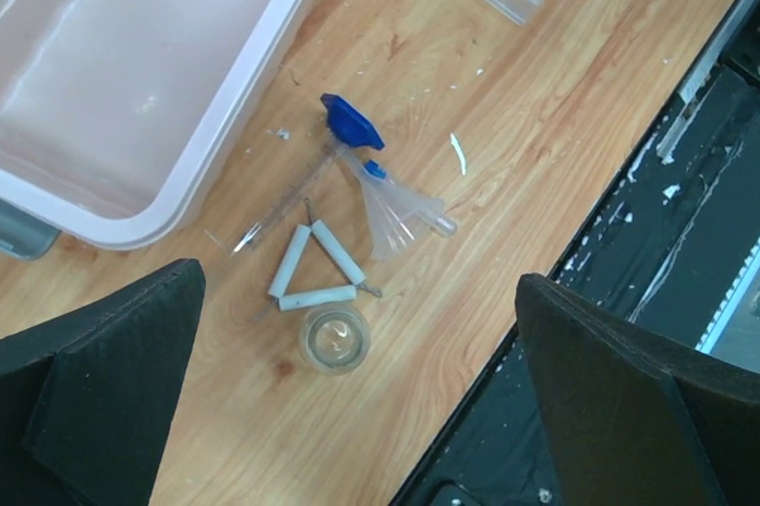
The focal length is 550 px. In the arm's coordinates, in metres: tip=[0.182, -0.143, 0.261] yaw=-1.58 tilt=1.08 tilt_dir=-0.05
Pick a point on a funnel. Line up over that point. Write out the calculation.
Funnel: pixel (399, 210)
Going straight down, the gripper lands at: (334, 302)
Offset right in the image ≈ 0.049 m
Offset up in the image ≈ 0.072 m
Image right, in the arm's axes = (cos(yaw), sin(yaw)) = (cos(-1.58), sin(-1.58)) = (-0.009, -1.000)
Image up, in the arm's axes = (-sin(yaw), cos(yaw)) = (1.000, -0.009)
Move = offset right × image right + offset up × image up = 0.049 × (-0.009, -1.000) + 0.072 × (1.000, -0.009) = (0.072, -0.050) m
New position = tip + move = (0.182, -0.143) + (0.072, -0.050) = (0.254, -0.193) m
Length of the move = √(0.072² + (-0.050)²) = 0.088 m
Lined up before moving (within 0.02 m)? 0.088 ≥ 0.02, so no
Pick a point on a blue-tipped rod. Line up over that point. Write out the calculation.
Blue-tipped rod: pixel (350, 126)
Going straight down, the gripper lands at: (334, 302)
Offset right in the image ≈ 0.009 m
Offset up in the image ≈ 0.121 m
Image right, in the arm's axes = (cos(yaw), sin(yaw)) = (cos(-1.58), sin(-1.58)) = (-0.009, -1.000)
Image up, in the arm's axes = (-sin(yaw), cos(yaw)) = (1.000, -0.009)
Move = offset right × image right + offset up × image up = 0.009 × (-0.009, -1.000) + 0.121 × (1.000, -0.009) = (0.121, -0.010) m
New position = tip + move = (0.182, -0.143) + (0.121, -0.010) = (0.303, -0.153) m
Length of the move = √(0.121² + (-0.010)²) = 0.121 m
Lined up before moving (within 0.02 m)? 0.121 ≥ 0.02, so no
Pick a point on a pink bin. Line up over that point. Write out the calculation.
Pink bin: pixel (195, 170)
Going straight down, the gripper lands at: (334, 302)
Offset right in the image ≈ -0.070 m
Offset up in the image ≈ 0.056 m
Image right, in the arm's axes = (cos(yaw), sin(yaw)) = (cos(-1.58), sin(-1.58)) = (-0.009, -1.000)
Image up, in the arm's axes = (-sin(yaw), cos(yaw)) = (1.000, -0.009)
Move = offset right × image right + offset up × image up = -0.070 × (-0.009, -1.000) + 0.056 × (1.000, -0.009) = (0.057, 0.069) m
New position = tip + move = (0.182, -0.143) + (0.057, 0.069) = (0.239, -0.074) m
Length of the move = √(0.057² + 0.069²) = 0.089 m
Lined up before moving (within 0.02 m)? 0.089 ≥ 0.02, so no
